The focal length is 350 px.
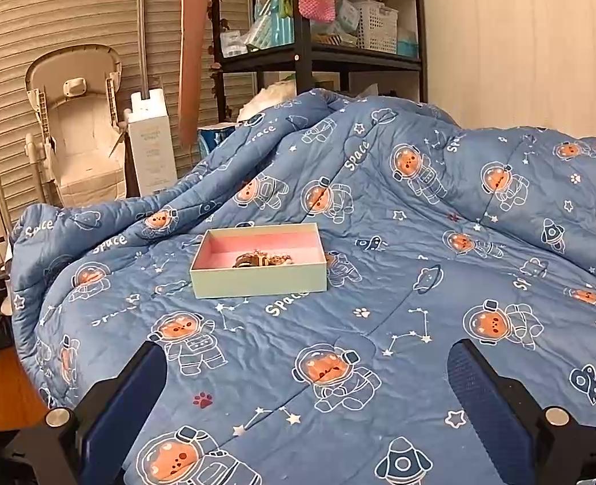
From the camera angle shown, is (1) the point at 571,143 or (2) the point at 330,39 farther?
(2) the point at 330,39

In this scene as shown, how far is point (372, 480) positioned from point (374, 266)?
0.370 metres

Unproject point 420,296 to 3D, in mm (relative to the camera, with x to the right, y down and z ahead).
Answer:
(174, 77, 476)

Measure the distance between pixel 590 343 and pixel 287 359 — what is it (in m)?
0.380

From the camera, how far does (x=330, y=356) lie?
39.3 centimetres

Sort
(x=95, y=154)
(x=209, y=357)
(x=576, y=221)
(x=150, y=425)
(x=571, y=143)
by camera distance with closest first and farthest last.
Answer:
(x=150, y=425) → (x=209, y=357) → (x=576, y=221) → (x=571, y=143) → (x=95, y=154)

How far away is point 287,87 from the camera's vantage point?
1.067 metres

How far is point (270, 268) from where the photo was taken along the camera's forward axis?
49.3cm

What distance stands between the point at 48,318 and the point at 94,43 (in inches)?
59.56

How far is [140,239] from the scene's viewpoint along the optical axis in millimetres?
648

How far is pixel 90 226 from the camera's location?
59.0 cm

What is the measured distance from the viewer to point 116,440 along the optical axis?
73mm

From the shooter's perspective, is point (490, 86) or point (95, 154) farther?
point (95, 154)

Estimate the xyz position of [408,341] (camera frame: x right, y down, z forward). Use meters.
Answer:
(0.134, 0.121, 0.401)

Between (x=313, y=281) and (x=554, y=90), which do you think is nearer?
(x=313, y=281)

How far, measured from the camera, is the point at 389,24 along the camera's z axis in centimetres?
120.1

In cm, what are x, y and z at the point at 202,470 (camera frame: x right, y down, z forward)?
(-8.3, 19.5, 24.7)

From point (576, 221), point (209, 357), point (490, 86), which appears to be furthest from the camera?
point (490, 86)

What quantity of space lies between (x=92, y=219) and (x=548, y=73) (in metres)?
1.561

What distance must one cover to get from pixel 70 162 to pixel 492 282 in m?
1.664

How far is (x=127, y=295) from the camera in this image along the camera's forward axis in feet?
1.667

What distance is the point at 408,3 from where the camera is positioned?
130.4 cm

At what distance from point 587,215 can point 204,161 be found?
0.850 meters
